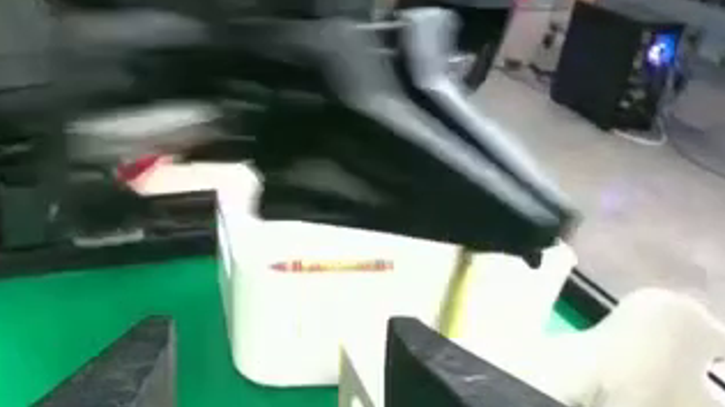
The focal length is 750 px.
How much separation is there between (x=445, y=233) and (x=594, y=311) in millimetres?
379

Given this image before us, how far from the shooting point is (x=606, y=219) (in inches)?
108.58

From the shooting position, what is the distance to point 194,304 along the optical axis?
0.489 m

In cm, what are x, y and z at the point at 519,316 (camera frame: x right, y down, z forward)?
(8.6, 6.4, 44.5)

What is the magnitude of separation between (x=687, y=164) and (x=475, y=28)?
3307 millimetres

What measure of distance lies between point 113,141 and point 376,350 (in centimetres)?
20.1

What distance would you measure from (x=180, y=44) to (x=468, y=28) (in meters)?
0.132

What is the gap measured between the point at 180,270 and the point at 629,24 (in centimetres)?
317.7

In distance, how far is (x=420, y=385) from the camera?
9.2 cm

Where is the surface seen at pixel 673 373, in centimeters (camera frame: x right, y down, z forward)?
(15.8, 8.9, 42.0)

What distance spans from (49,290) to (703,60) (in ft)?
11.689

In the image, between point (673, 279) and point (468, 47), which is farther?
point (673, 279)

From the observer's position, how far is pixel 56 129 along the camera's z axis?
0.161 metres

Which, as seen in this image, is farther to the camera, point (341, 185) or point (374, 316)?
point (374, 316)

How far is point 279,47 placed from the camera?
18.7 cm

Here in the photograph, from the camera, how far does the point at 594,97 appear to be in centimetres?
354.5

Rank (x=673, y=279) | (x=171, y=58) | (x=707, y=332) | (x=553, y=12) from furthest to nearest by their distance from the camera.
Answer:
(x=553, y=12) > (x=673, y=279) > (x=707, y=332) > (x=171, y=58)

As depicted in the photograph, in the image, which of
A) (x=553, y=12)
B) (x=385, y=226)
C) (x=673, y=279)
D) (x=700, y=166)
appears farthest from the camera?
(x=553, y=12)

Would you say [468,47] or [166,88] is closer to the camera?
[166,88]

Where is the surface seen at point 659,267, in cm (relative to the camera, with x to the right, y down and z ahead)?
(89.4, 20.2, 249.6)

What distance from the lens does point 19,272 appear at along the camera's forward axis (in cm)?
48.2

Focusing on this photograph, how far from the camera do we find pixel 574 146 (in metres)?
3.381

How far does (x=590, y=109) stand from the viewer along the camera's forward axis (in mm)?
3575
